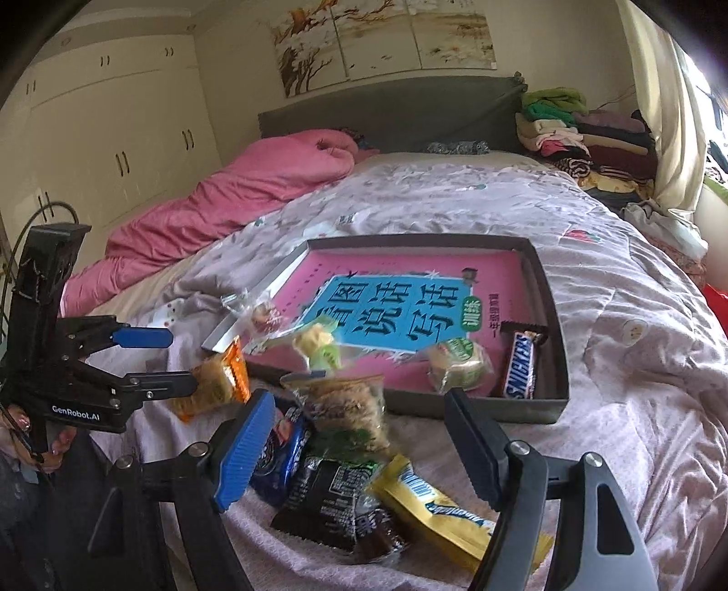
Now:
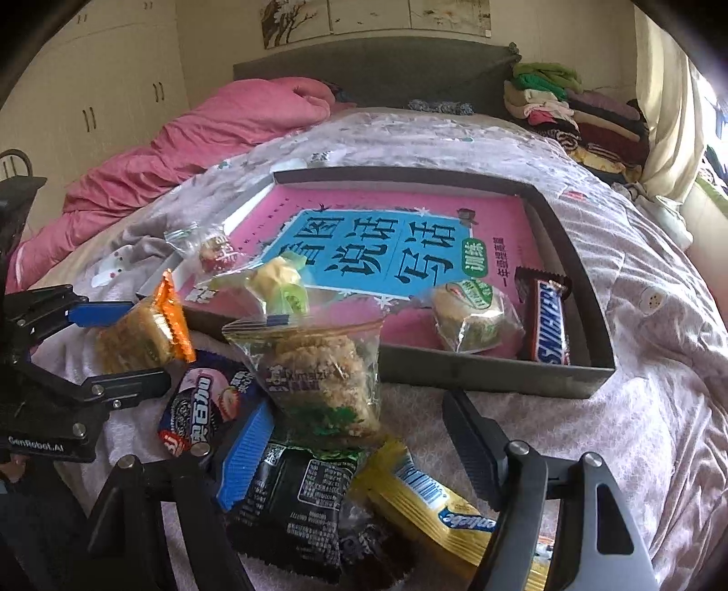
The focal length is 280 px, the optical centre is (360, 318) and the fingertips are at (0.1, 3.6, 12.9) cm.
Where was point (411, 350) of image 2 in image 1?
[408, 392]
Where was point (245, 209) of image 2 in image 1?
[285, 275]
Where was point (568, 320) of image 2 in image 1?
[542, 361]
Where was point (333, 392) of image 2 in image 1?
[355, 419]
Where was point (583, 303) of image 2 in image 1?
[556, 347]
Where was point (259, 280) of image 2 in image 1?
[303, 342]
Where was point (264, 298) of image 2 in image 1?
[307, 355]
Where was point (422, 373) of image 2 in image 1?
[418, 407]
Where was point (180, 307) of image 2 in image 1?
[244, 363]
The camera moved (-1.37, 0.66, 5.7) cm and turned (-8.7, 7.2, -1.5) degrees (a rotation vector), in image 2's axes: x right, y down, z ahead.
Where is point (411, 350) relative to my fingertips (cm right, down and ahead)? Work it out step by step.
Same point in image 1: (408, 392)
Lens distortion: small
Without the rotation = (408, 392) rotated by (8.7, -7.2, 1.5) degrees = (370, 348)
Shift in x = 370 − 411 = -41 px
Pixels from centre = 370 − 360 = 10 px
Depth = (focal length × move right − pixels from centre × move ahead) / shift = (280 × (-1.37) − 10 × 5.7) / (-41) = (-383.6 − 57) / (-41) = -440.6 / (-41) = 10.7 cm
Right of the camera = (x − centre x) × depth / focal length = (411 − 360) × 10.7 / 280 = 1.9 cm
Down from the camera = (y − centre y) × depth / focal length = (350 − 318) × 10.7 / 280 = 1.2 cm
From the fingertips = (right, down, depth) − fingertips = (1.9, 1.2, 10.7) − (0.1, 3.6, 12.9) = (1.8, -2.4, -2.2) cm
Is that point where the fingertips would close? no
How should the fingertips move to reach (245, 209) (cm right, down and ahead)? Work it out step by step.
Same point in image 1: (285, 275)
Lens distortion: too large to triangulate
Depth ≈ 27.0 cm
Right of the camera ≈ -12.5 cm
Down from the camera ≈ -11.8 cm
From the fingertips = (right, down, depth) − fingertips = (-12.5, -11.8, 27.0) − (0.1, 3.6, 12.9) = (-12.6, -15.4, 14.1) cm
Is that point where the fingertips would close? no
